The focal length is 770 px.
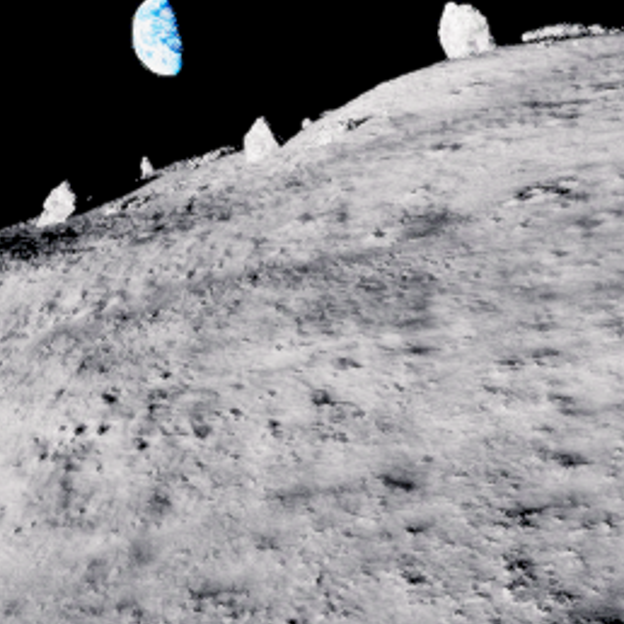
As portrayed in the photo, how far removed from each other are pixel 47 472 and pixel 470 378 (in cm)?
944

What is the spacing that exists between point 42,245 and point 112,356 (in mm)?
29362

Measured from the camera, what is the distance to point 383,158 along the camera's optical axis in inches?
1357

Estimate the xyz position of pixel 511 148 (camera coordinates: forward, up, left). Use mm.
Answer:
(26299, 5367, -6828)

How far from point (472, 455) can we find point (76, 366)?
53.8 feet

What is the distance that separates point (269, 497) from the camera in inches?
449

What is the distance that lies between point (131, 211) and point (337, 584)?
48297 mm

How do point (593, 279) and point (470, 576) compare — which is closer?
point (470, 576)

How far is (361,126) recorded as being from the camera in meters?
43.2

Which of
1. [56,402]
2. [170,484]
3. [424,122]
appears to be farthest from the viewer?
[424,122]

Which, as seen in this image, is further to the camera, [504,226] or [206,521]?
[504,226]

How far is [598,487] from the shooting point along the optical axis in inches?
314

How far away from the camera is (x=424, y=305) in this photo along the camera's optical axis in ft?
52.5

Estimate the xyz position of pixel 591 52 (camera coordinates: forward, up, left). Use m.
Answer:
(36.82, 12.01, -13.27)

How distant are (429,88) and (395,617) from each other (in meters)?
38.8

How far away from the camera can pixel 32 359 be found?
87.8 ft

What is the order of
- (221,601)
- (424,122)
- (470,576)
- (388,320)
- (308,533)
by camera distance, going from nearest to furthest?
(470,576), (221,601), (308,533), (388,320), (424,122)

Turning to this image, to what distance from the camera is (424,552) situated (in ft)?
27.1

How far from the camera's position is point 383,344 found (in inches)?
593

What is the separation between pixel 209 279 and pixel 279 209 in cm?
760

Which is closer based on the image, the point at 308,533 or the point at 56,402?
the point at 308,533

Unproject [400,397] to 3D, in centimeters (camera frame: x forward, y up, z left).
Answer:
(1258, -145, -150)

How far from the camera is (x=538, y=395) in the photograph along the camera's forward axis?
1066 centimetres
